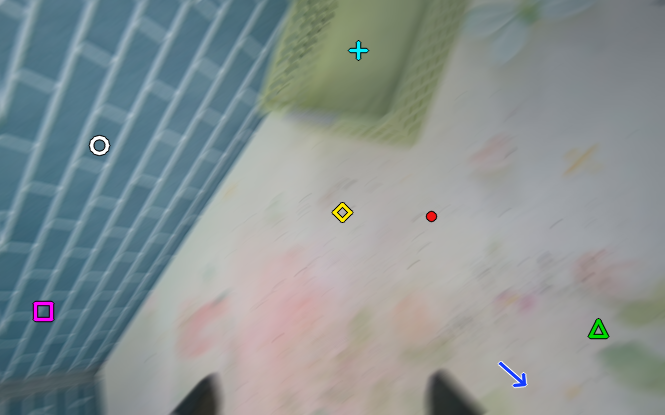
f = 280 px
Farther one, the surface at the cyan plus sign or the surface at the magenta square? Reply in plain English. Seen from the camera, of the surface at the cyan plus sign and the surface at the magenta square the further one is the surface at the magenta square.
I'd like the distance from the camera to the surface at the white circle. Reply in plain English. The surface at the white circle is at a depth of 0.417 m.
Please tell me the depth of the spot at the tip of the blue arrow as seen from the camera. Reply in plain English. The spot at the tip of the blue arrow has a depth from the camera of 0.243 m.
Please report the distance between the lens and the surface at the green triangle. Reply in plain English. The distance between the camera and the surface at the green triangle comes out to 0.228 m.
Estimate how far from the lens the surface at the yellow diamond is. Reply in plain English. The camera sees the surface at the yellow diamond at a depth of 0.382 m.
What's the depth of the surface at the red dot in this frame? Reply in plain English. The surface at the red dot is at a depth of 0.316 m.
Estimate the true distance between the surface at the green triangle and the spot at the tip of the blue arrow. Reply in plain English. The surface at the green triangle and the spot at the tip of the blue arrow sit about 0.070 m from each other.
